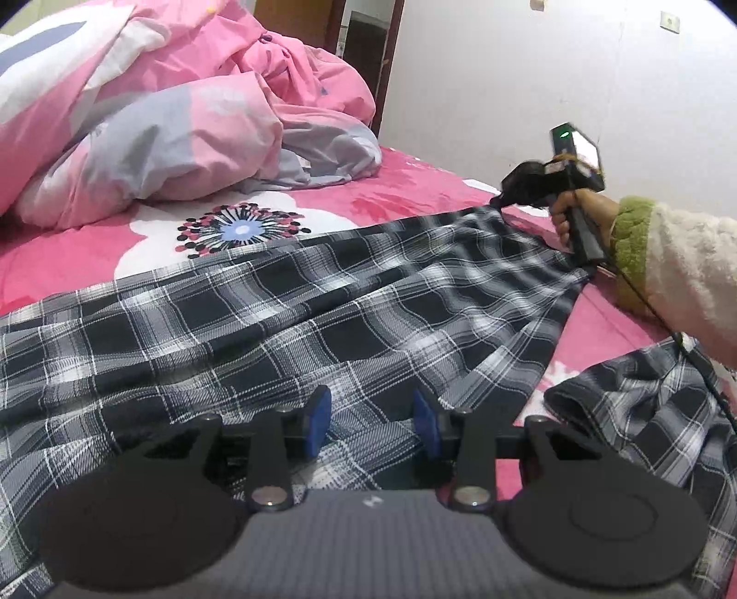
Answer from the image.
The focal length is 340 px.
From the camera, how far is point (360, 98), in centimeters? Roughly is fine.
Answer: 76 centimeters
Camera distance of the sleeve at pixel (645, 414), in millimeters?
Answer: 150 millimeters
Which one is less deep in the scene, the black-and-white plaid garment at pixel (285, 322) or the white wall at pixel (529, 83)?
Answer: the black-and-white plaid garment
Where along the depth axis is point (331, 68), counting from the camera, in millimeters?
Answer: 716 millimeters
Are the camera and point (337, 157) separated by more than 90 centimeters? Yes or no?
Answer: no
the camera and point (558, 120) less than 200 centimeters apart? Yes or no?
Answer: yes
